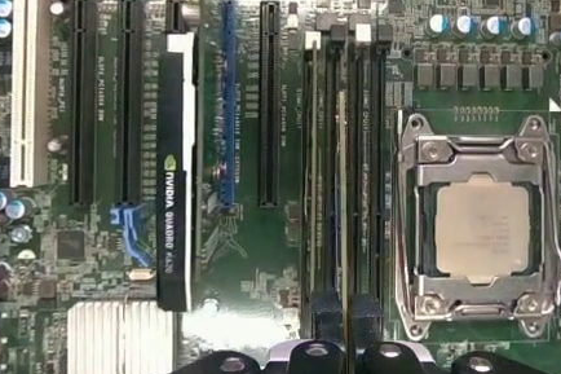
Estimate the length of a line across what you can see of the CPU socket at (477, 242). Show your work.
Real size: about 8.2 cm
Edges: (475, 136), (479, 318)
Apparent size = sqrt((479 - 475)^2 + (318 - 136)^2) = 182 px
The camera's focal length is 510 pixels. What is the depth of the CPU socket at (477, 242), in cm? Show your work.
Distance = focal length * real size / apparent size = 510 * 8.2 / 182 = 23.0 cm
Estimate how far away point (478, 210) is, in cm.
22.9
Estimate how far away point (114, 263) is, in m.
0.225
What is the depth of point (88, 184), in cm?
22.2
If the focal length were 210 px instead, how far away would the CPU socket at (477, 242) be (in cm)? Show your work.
Distance = focal length * real size / apparent size = 210 * 8.2 / 182 = 9.5 cm
